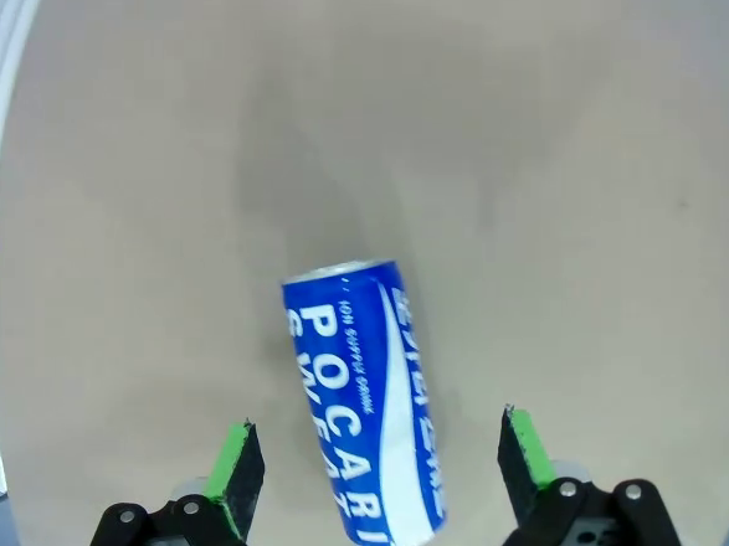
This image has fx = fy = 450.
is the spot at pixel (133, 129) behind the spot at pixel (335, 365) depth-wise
Yes.
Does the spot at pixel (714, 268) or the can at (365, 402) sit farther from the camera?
The spot at pixel (714, 268).
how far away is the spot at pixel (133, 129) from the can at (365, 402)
180 millimeters.
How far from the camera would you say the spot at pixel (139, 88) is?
209 millimeters.
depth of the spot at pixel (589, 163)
232 millimeters.
